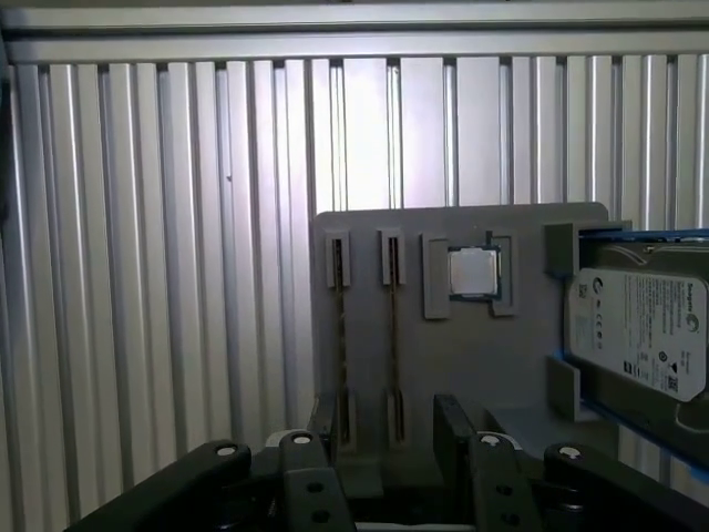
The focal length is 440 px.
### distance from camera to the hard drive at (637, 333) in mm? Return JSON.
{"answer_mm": 229}

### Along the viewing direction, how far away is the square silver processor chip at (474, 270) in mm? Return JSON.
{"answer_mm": 294}

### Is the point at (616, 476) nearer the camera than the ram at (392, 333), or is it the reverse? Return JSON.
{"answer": "point at (616, 476)"}

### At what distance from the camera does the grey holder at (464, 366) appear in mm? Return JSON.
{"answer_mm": 306}

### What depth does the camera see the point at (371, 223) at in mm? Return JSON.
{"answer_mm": 297}

